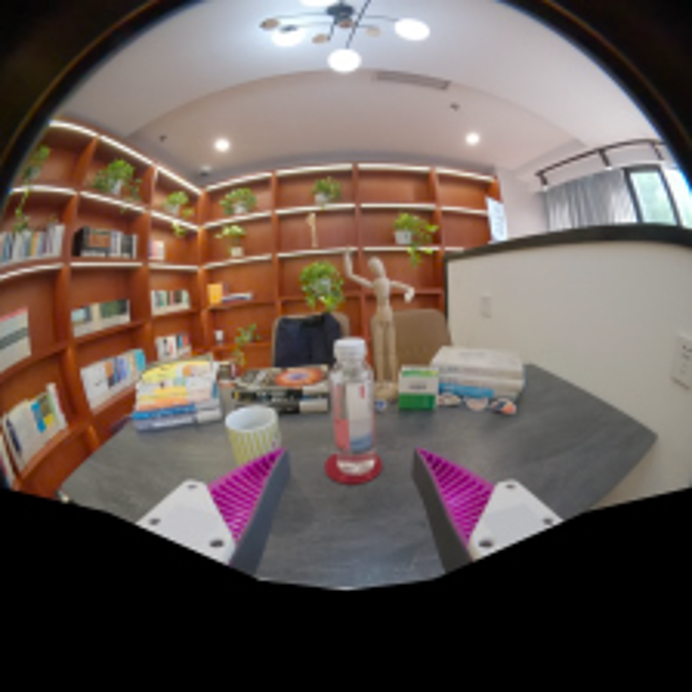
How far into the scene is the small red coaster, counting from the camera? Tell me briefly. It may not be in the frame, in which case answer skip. Looks like 0.373 m.
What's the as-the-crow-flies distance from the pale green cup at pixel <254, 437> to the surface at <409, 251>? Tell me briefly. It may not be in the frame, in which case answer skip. Straight line: 2.565 m.
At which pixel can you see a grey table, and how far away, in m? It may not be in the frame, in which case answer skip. <557, 434>, 0.367 m
